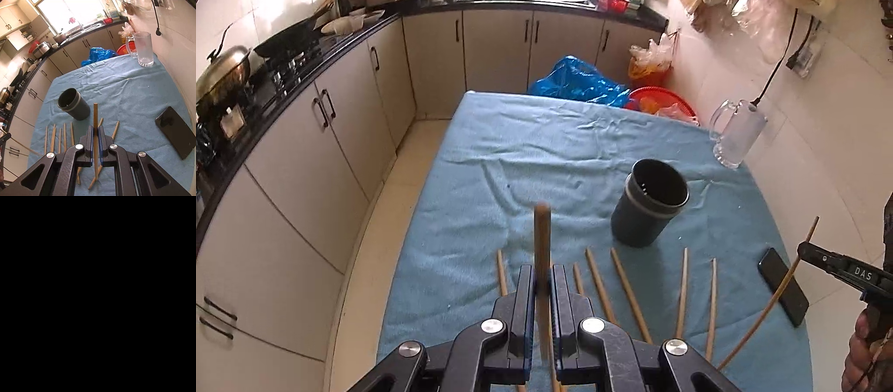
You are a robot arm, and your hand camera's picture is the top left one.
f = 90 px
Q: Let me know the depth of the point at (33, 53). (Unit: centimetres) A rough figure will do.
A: 124 centimetres
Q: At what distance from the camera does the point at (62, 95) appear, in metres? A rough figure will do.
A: 0.31 metres
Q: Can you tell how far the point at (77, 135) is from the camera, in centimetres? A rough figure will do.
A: 30 centimetres
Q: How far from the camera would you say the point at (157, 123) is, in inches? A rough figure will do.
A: 9 inches
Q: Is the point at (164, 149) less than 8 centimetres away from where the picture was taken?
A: no
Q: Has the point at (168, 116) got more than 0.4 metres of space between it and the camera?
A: no
